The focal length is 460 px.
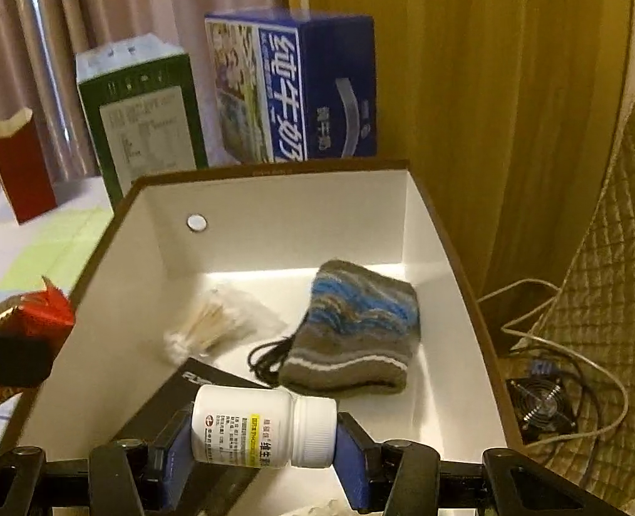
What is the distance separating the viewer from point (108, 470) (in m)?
0.08

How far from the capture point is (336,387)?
0.30 metres

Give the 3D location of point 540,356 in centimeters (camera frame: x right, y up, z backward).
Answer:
(39.0, -15.8, -73.6)

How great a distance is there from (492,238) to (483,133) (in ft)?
0.63

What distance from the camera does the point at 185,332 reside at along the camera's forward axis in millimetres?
367

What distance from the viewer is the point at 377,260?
456mm

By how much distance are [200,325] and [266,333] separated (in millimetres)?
56

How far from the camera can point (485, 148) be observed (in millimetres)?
674

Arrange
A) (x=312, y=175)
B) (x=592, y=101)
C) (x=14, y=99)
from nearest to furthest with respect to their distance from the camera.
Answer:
1. (x=312, y=175)
2. (x=592, y=101)
3. (x=14, y=99)

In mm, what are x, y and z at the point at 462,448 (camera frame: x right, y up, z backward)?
(88, -108, -251)

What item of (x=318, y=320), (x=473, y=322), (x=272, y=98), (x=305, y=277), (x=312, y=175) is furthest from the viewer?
(x=272, y=98)

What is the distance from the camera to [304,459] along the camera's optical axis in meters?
0.13

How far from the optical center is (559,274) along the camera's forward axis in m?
0.82

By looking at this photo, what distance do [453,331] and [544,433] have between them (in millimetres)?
479

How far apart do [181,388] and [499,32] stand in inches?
23.68

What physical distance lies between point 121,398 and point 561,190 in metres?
0.72

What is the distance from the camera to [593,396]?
608 mm

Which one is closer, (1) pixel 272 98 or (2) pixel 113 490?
(2) pixel 113 490

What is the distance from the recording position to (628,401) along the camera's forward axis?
515mm

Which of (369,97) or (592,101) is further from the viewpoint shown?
(592,101)

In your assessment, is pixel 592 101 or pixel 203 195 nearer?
pixel 203 195

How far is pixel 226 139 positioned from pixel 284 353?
1.446ft

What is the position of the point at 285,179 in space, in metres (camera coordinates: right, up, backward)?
(-0.026, 0.068, -0.403)
